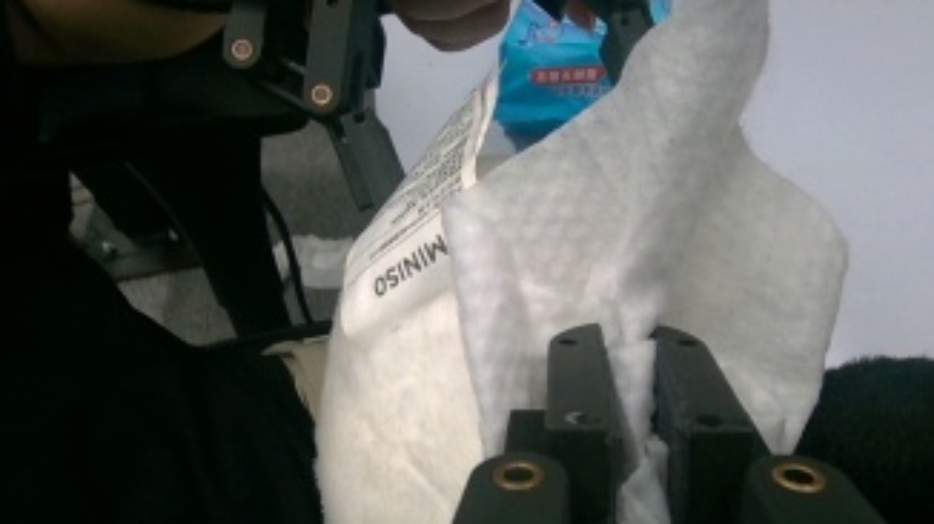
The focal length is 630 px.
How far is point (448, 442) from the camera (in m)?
0.130
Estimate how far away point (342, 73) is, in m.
0.156
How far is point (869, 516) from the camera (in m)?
0.063
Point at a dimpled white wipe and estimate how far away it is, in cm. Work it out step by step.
Location: (631, 230)
Edge pixels: (447, 243), (820, 373)
Span in the image = √((820 − 447)² + (373 − 243)²) = 395 px
Real span ≈ 8.4 cm
Distance = focal length × real span / span in the image = 630 × 8.4 / 395 = 13.4 cm
